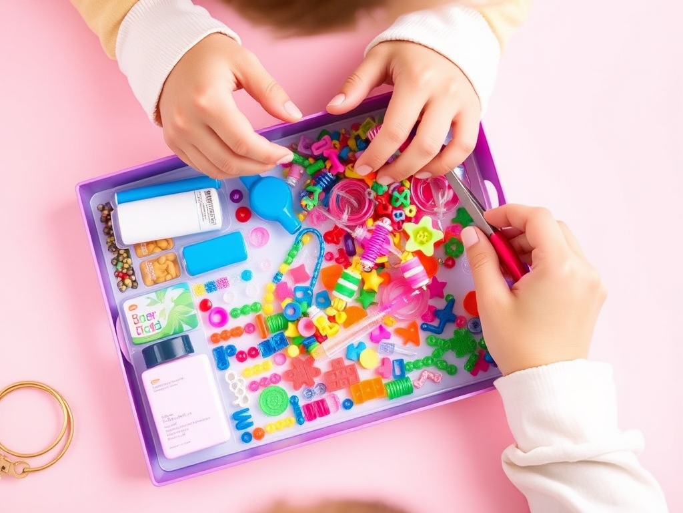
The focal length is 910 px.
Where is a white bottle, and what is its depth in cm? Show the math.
Location: (183, 398)
Endpoints: (165, 340), (199, 450)
Span in pixels = sqrt((199 - 165)^2 + (450 - 340)^2) = 115 px
Physical span ≈ 9.8 cm
Distance = focal length * physical span / span in pixels = 910 * 9.8 / 115 = 77.5 cm
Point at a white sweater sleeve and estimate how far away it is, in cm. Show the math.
Location: (453, 43)
Endpoints: (399, 17), (496, 64)
Span in pixels = sqrt((496 - 399)^2 + (64 - 17)^2) = 108 px
Physical span ≈ 9.0 cm
Distance = focal length * physical span / span in pixels = 910 * 9.0 / 108 = 75.8 cm
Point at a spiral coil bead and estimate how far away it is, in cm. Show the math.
Location: (375, 244)
Endpoints: (364, 270), (387, 219)
Span in pixels = sqrt((387 - 364)^2 + (270 - 219)^2) = 56 px
Physical span ≈ 4.8 cm
Distance = focal length * physical span / span in pixels = 910 * 4.8 / 56 = 78.0 cm
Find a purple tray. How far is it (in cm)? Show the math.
Location: (297, 439)
Endpoints: (120, 361), (503, 196)
Span in pixels = sqrt((503 - 120)^2 + (361 - 196)^2) = 417 px
Physical span ≈ 36.1 cm
Distance = focal length * physical span / span in pixels = 910 * 36.1 / 417 = 78.8 cm
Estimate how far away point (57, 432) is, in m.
0.816
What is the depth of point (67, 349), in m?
0.819
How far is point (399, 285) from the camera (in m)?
0.791
